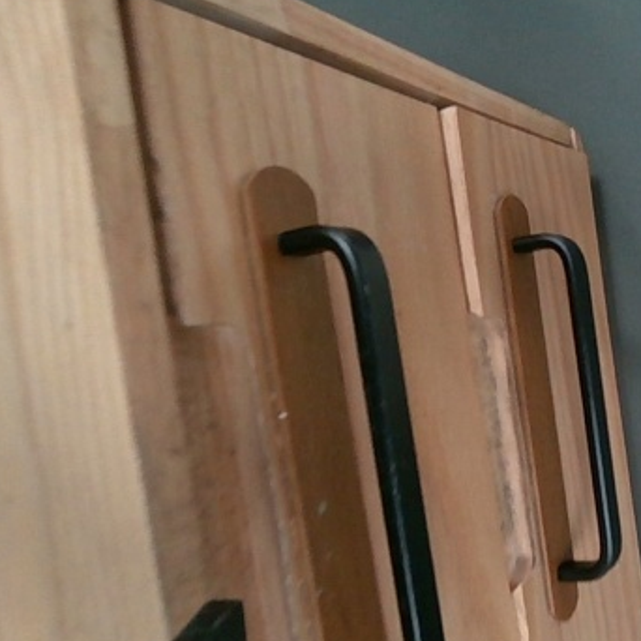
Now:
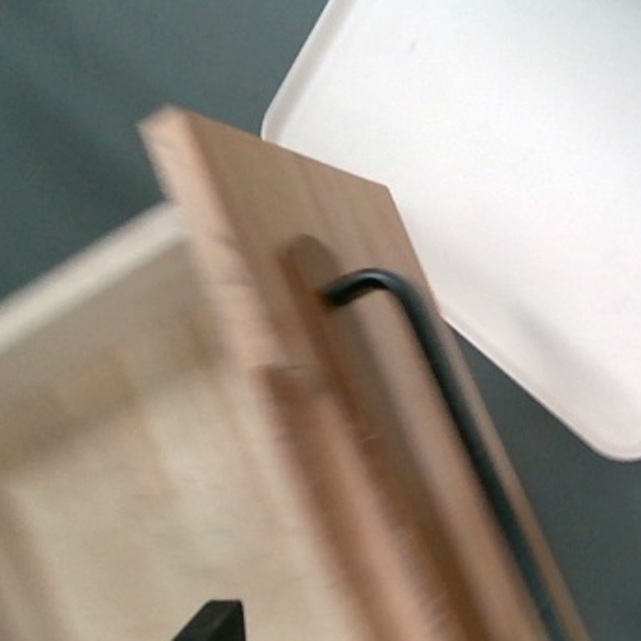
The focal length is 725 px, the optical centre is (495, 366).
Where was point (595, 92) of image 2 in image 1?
out of view
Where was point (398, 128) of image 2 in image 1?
out of view
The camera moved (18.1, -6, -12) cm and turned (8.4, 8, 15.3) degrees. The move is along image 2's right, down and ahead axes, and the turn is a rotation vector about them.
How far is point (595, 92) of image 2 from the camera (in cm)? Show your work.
In image 1: out of view, so can't triangulate
Estimated depth ≈ 47.4 cm
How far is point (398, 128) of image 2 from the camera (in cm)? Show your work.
In image 1: out of view, so can't triangulate
Estimated depth ≈ 52.4 cm
